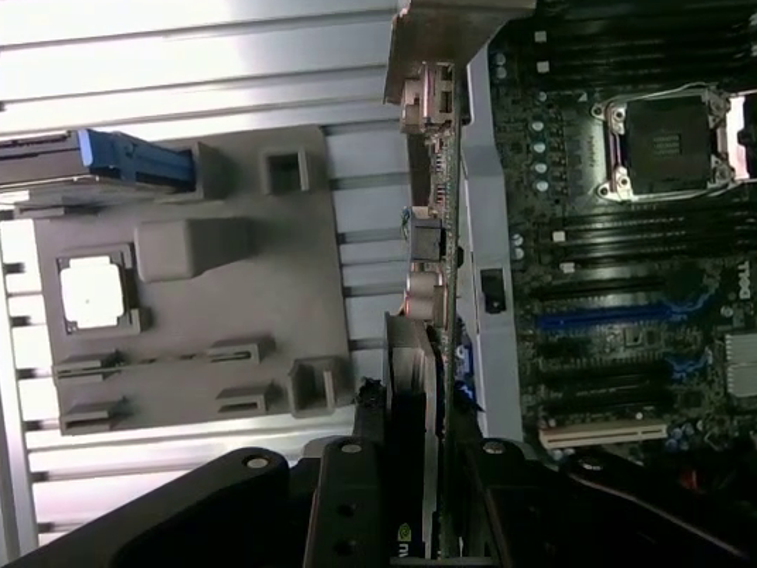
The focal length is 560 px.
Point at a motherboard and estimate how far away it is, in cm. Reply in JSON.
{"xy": [668, 144], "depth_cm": 38.5}
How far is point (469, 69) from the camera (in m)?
0.253
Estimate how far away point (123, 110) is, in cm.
40.7
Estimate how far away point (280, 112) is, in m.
0.406
